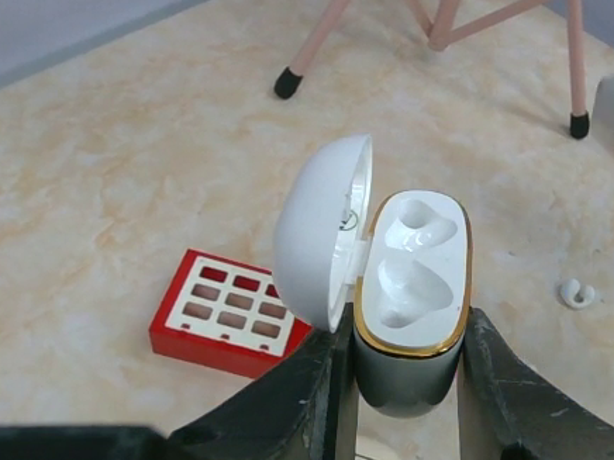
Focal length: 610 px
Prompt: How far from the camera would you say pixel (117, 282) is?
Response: 43.8 centimetres

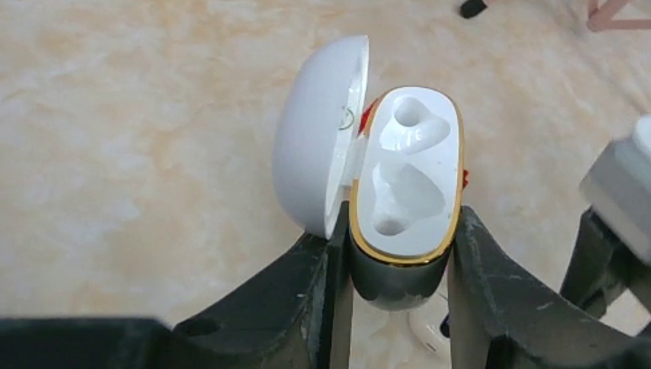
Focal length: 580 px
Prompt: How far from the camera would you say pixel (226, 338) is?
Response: 7.4 centimetres

